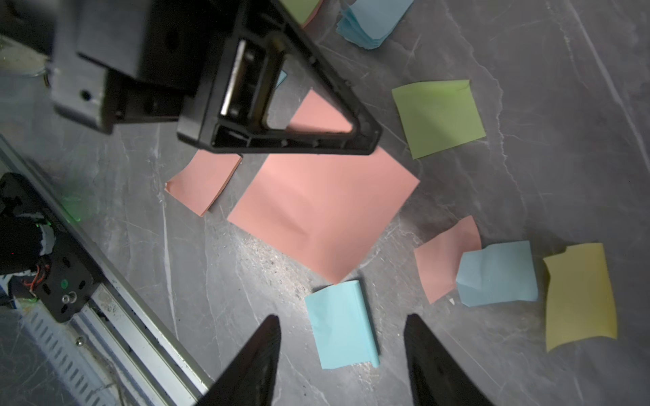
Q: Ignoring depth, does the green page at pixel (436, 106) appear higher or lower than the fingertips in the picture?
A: higher
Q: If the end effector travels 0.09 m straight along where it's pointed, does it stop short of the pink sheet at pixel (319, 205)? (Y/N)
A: N
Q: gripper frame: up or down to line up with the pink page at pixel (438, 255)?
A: down
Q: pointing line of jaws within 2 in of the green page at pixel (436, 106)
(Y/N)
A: N
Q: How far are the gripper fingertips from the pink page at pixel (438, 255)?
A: 150 mm
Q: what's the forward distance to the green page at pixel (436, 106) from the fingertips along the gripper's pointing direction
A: 186 mm
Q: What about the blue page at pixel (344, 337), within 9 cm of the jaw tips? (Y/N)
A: N
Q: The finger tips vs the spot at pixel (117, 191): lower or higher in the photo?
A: lower
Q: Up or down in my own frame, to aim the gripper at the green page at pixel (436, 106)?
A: up
